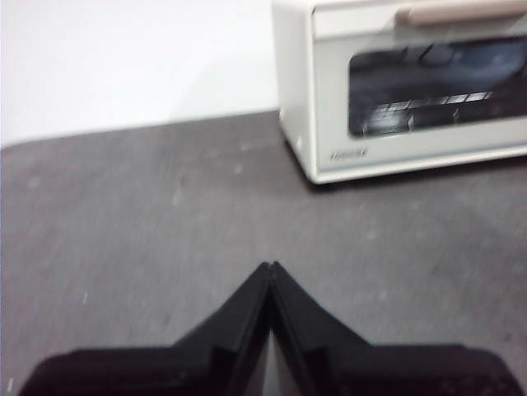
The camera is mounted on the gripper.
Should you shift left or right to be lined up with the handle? right
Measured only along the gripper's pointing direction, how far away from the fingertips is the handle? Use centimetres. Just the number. 24.6
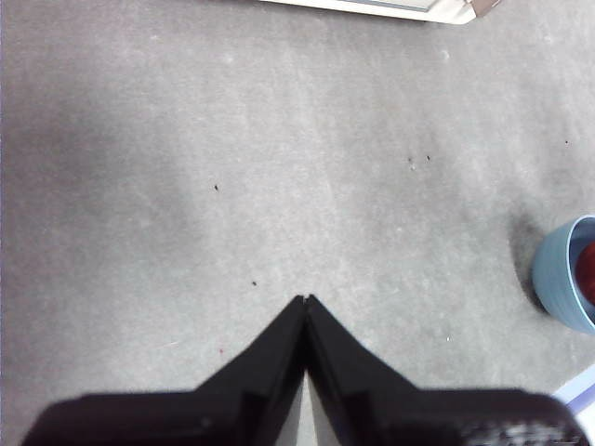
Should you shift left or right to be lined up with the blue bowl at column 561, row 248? right
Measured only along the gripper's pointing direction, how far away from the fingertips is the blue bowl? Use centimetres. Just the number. 25.6
